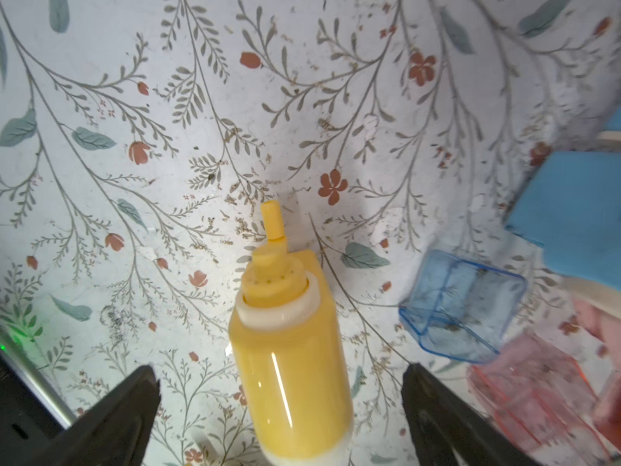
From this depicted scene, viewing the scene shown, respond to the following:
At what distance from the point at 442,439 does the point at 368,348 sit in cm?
12.4

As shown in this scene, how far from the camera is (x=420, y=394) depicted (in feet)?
0.28

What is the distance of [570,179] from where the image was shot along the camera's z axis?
149mm

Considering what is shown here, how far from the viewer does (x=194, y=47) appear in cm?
13.2

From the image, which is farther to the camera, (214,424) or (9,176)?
(214,424)

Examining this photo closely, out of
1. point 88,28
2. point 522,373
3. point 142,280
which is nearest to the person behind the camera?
point 88,28

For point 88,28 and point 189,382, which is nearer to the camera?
point 88,28

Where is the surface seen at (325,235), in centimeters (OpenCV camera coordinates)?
(0.8, 0.1, 17.0)

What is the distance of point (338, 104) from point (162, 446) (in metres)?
0.28

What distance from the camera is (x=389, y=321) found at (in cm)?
19.5

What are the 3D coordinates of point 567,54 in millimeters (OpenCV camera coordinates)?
(139, -91, 155)

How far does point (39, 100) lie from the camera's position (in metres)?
0.13

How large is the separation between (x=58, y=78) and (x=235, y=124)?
9.6cm

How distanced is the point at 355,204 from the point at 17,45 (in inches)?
7.88

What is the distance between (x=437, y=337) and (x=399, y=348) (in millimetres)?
28

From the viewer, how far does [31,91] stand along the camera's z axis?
0.418ft

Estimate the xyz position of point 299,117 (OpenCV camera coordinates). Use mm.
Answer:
(-7, -61, 148)

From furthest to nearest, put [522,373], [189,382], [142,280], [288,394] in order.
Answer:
[522,373]
[189,382]
[142,280]
[288,394]

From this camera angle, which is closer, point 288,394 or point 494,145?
point 288,394

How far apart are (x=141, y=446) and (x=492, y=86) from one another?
0.22m

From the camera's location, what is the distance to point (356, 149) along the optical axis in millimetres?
157

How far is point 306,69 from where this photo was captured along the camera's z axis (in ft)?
0.46

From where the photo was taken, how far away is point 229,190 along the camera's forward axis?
155 millimetres
